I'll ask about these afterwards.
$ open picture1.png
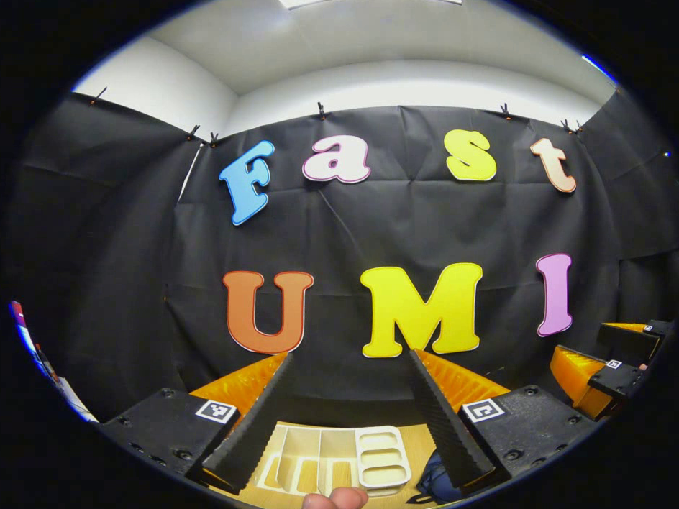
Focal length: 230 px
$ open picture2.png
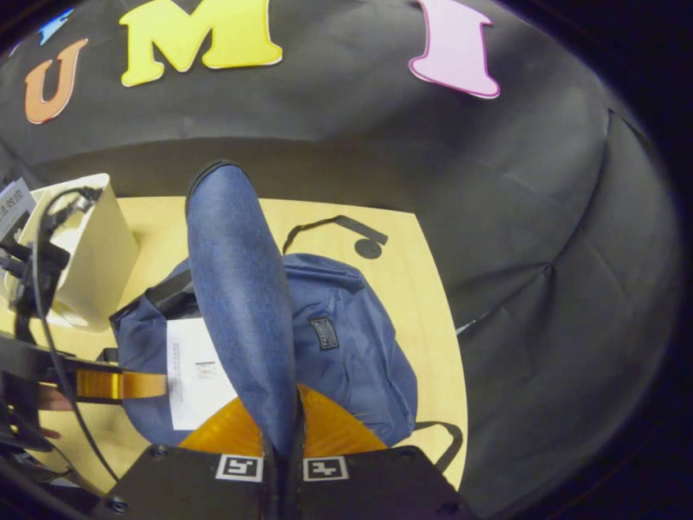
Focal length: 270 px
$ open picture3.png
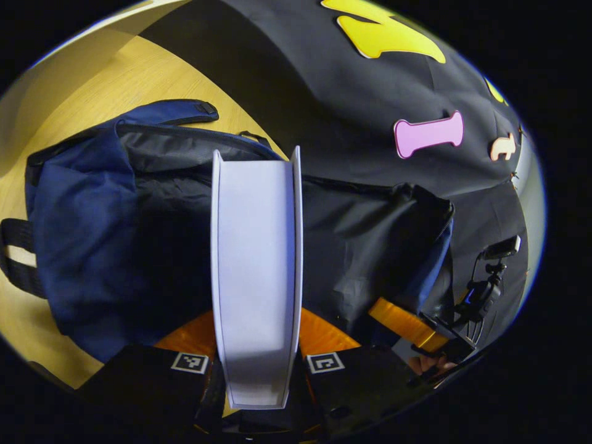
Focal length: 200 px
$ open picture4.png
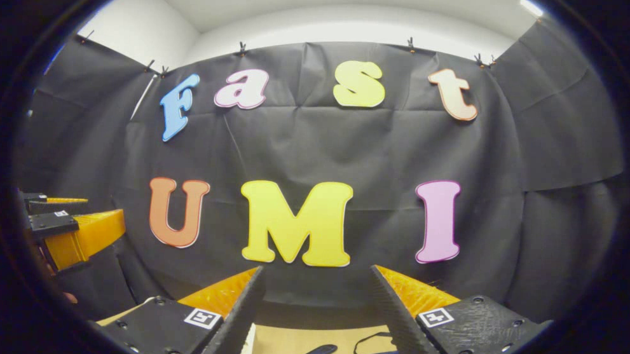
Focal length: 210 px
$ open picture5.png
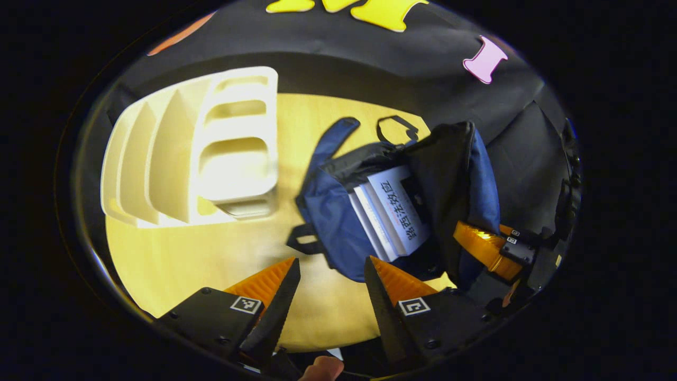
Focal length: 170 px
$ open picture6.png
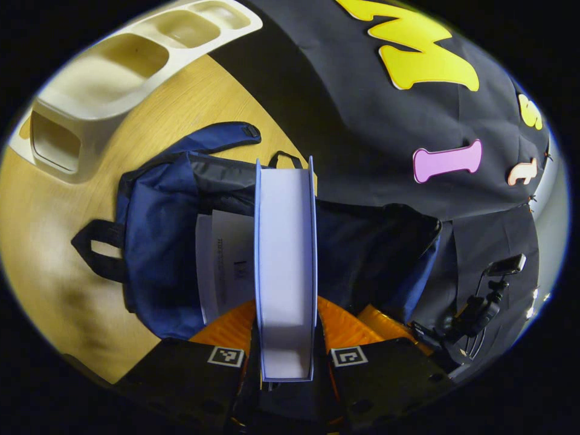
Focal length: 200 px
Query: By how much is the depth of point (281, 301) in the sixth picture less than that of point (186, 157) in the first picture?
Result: 625mm
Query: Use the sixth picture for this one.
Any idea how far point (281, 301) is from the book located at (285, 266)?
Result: 26mm
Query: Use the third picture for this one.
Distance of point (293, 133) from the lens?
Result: 489mm
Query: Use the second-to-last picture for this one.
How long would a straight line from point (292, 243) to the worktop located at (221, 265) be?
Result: 139mm
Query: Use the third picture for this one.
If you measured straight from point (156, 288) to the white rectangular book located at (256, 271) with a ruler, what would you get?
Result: 116mm
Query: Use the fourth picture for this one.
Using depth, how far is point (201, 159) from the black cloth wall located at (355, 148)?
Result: 526mm
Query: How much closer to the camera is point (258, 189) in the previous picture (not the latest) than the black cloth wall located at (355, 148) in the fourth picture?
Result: 462mm
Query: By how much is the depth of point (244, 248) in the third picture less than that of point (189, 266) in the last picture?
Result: 108mm
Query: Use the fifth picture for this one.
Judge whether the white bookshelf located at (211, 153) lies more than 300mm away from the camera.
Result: no
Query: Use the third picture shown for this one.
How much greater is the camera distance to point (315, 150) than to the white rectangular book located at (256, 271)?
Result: 474mm
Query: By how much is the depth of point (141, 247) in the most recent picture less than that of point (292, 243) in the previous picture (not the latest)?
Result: 118mm
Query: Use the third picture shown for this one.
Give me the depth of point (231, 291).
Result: 83mm
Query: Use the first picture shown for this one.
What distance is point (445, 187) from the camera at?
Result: 585mm
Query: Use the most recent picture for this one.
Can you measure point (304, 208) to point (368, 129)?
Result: 438mm
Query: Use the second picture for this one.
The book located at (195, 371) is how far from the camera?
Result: 271mm
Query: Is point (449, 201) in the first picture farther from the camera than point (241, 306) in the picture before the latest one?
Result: yes
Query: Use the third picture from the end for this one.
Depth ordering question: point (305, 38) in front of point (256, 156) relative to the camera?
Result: no
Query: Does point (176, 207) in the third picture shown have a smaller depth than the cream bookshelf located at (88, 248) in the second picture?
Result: yes
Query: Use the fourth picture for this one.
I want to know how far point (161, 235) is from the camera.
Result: 604mm
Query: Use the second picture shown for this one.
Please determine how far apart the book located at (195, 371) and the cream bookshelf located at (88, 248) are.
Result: 261mm
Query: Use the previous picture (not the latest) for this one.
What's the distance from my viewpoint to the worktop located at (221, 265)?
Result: 208mm
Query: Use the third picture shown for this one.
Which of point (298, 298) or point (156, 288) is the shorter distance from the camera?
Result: point (298, 298)
